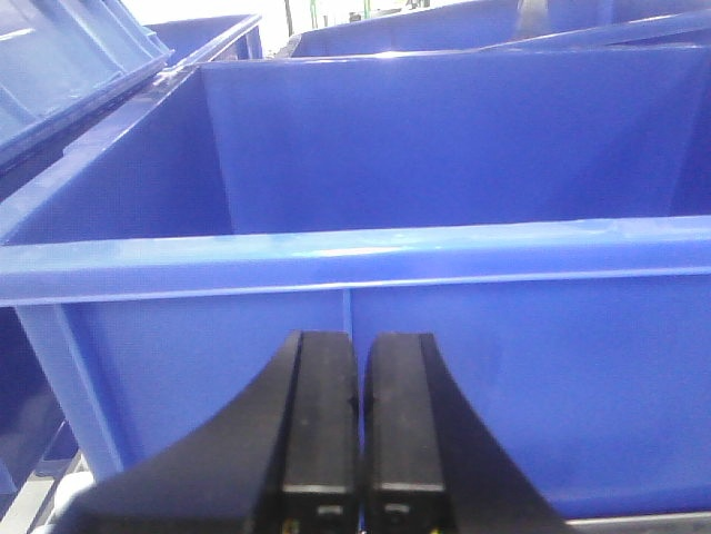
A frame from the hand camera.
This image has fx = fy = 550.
Question: Along the viewing direction, how far away is the point at 509,114?
A) 0.836 m
B) 2.507 m
C) 1.448 m
D) 0.483 m
Answer: D)

Question: Guess how far the point at 216,507 is from the lens.
A) 0.029 m
B) 0.061 m
C) 0.014 m
Answer: B)

Question: Pick the nearer of the point at 528,441 and the point at 232,67.
A) the point at 232,67
B) the point at 528,441
Answer: B)

Question: Depth estimate for the point at 228,249, please.
A) 0.122 m
B) 0.180 m
C) 0.083 m
Answer: B)

Question: When you look at this picture and think about how far things are from the camera, which would you say is nearer, the point at 230,473 or the point at 223,368?
A) the point at 230,473
B) the point at 223,368
Answer: A)

